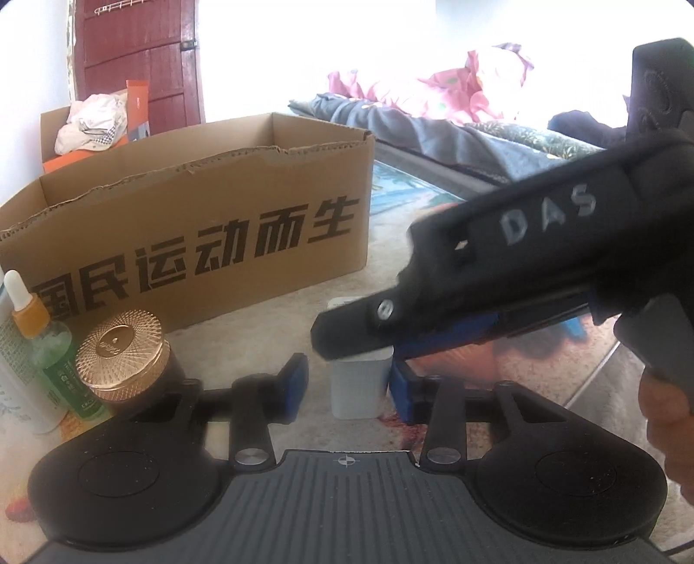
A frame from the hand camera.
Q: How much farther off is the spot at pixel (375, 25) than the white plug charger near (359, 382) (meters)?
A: 1.58 m.
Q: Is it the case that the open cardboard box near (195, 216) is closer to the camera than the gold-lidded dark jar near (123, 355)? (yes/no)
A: No.
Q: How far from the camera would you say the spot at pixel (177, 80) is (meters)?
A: 1.42 m.
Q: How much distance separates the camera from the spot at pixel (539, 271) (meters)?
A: 0.05 m.
